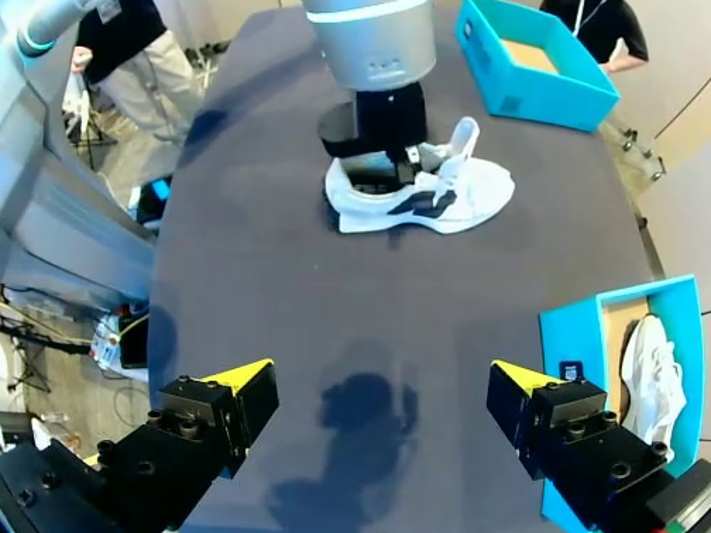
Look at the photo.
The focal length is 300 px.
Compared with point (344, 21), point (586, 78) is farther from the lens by 30.0 centimeters.
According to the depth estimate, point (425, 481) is 33.7 centimeters from the camera.
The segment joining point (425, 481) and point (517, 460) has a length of 14.6 centimeters.
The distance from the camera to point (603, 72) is 39.1 centimeters.
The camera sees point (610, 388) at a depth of 34.2 centimeters.
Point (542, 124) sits 50.4 centimeters from the camera.
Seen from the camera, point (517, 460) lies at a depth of 33.3 centimeters.
